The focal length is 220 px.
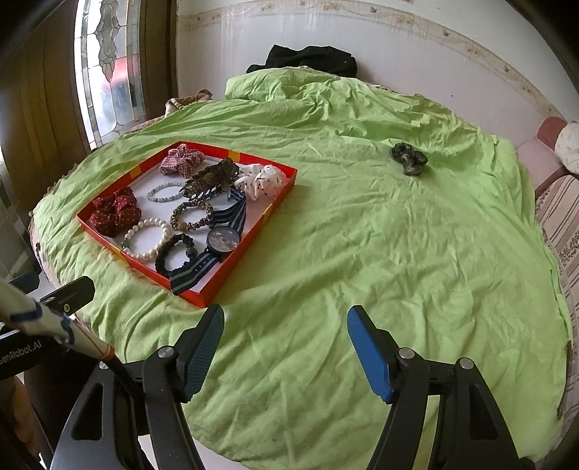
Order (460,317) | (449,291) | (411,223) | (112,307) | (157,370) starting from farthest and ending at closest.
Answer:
(411,223) > (449,291) > (460,317) > (112,307) > (157,370)

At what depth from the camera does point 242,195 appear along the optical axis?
29.4 cm

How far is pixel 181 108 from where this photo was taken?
61.7 centimetres

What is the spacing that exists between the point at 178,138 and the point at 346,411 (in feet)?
1.923

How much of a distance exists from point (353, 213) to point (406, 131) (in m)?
0.396

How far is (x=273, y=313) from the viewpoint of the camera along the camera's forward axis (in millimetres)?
202

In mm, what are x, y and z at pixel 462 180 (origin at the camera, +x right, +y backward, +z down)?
(496, -456, -190)

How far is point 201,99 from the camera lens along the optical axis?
0.697 meters

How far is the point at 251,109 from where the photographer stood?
543 mm

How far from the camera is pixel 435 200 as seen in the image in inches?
15.54

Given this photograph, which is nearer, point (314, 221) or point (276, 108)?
point (314, 221)

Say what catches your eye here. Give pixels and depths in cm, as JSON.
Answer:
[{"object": "rumpled lime-green bedsheet", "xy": [380, 253], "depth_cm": 27.9}]

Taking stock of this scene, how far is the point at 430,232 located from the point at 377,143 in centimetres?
31.6

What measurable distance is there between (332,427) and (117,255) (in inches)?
11.49

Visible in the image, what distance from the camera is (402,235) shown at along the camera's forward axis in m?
0.307

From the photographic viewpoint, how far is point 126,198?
0.248m

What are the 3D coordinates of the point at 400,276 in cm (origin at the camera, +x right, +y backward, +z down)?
(14.6, -25.4, 3.5)

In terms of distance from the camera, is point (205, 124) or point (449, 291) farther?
point (205, 124)
